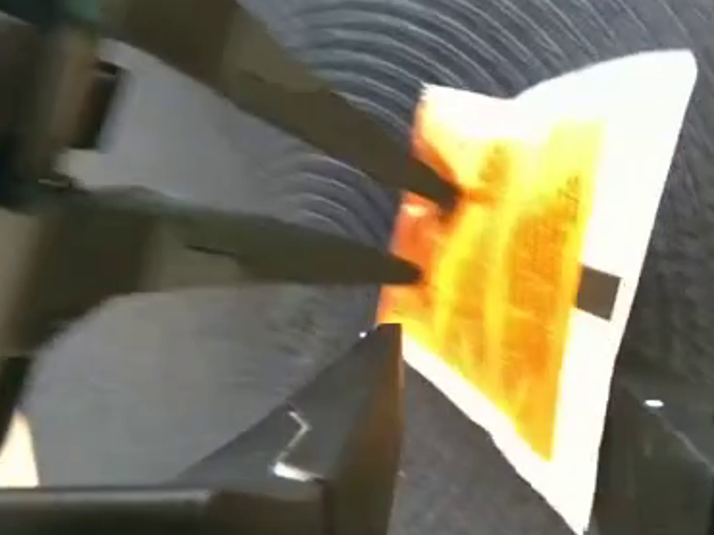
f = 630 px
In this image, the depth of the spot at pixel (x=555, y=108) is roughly 12.1 cm.
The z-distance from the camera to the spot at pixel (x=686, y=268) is 10.8 cm.
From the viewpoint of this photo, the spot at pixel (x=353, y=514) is 6.7 cm away.
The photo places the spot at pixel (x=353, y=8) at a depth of 16.6 cm.
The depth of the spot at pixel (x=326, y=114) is 14.4 cm.
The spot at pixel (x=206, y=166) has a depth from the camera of 21.3 cm.
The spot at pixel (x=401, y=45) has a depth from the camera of 15.4 cm.
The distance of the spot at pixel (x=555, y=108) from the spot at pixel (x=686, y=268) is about 4.0 cm.
